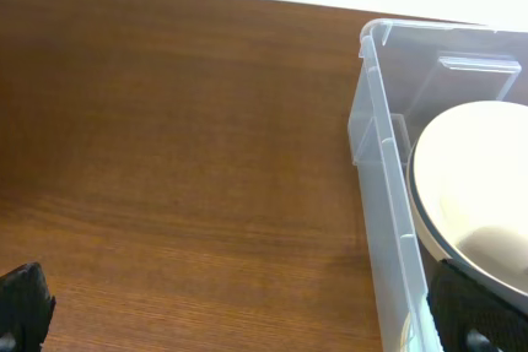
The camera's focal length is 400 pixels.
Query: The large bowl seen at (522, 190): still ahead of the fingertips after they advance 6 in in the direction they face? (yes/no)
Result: yes
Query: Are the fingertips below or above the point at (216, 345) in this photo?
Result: above
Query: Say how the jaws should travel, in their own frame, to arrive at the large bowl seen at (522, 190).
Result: right: 11.5 in / down: 6.2 in / forward: 11.1 in
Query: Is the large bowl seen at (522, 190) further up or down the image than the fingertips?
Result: up
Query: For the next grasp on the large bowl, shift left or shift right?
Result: right
